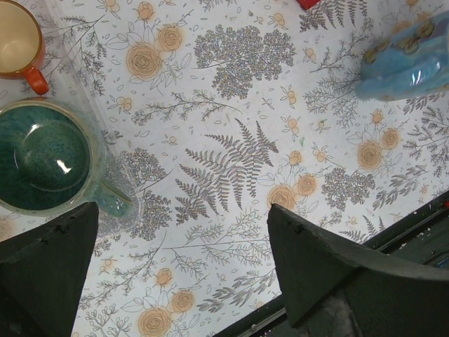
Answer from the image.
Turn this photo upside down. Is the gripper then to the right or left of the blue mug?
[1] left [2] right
[2] right

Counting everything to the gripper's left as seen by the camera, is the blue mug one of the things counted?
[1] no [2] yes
[1] no

